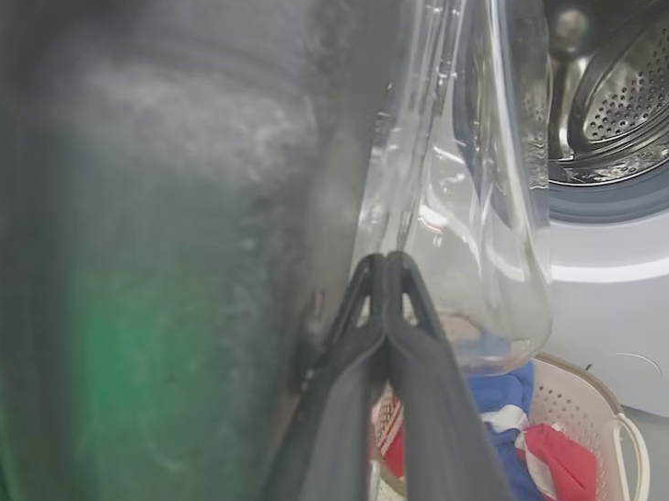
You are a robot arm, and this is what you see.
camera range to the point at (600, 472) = 19.5 in
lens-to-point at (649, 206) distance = 18.9 in
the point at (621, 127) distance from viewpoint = 30.5 in
